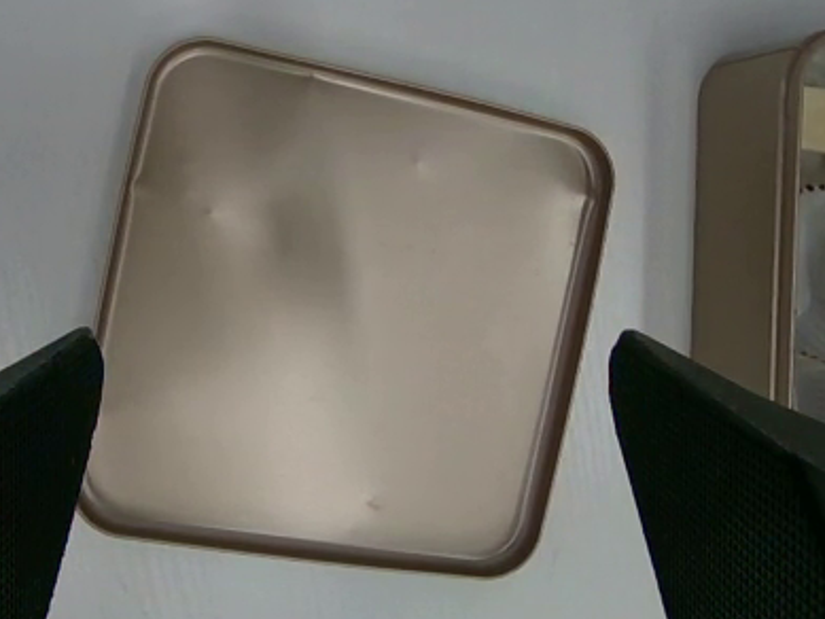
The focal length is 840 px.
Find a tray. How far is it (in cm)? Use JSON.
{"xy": [355, 268], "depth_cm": 32.4}
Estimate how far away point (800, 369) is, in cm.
34.8
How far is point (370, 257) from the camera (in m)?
0.325
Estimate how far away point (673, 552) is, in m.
0.121
